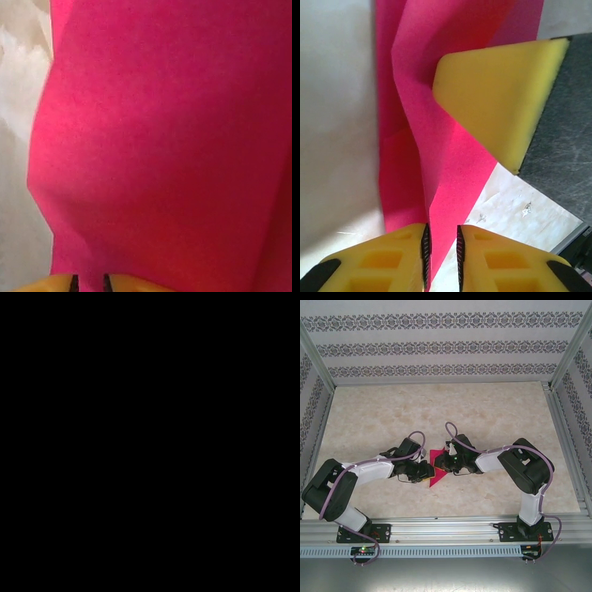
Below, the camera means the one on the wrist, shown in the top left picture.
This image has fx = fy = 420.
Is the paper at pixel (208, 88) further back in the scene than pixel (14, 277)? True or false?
false

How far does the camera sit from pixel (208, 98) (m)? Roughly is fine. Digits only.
0.07

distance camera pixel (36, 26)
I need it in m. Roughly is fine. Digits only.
0.10

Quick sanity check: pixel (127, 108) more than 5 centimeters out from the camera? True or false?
true

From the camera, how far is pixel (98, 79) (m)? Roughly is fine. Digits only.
0.09

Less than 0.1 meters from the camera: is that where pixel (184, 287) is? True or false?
true

